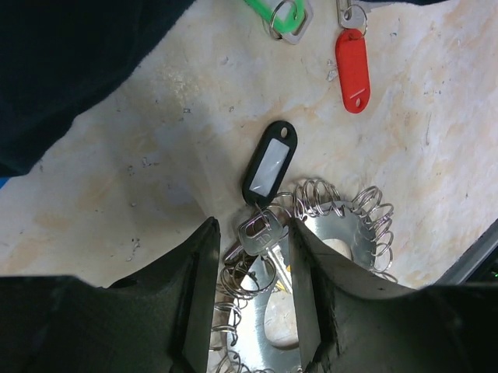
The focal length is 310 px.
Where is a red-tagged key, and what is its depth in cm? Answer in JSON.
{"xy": [350, 46], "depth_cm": 16.8}
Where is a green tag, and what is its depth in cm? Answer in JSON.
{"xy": [289, 17], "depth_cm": 14.2}
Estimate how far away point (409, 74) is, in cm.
21.0
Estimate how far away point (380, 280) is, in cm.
7.7
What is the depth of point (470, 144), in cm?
29.1
